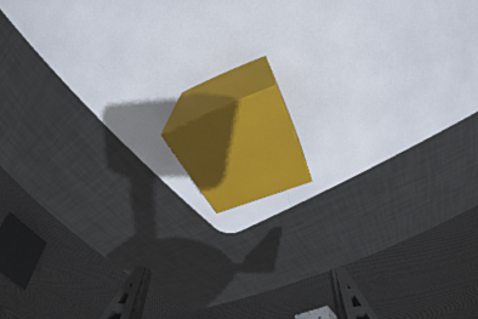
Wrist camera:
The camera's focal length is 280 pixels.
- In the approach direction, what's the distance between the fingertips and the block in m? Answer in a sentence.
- It's 0.016 meters.
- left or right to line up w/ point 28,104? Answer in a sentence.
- It's left for point 28,104.
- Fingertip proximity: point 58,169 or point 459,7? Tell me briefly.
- Looks like point 58,169.
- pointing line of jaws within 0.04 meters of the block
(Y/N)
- N
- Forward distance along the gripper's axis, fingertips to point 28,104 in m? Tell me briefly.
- About 0.054 meters along the axis.
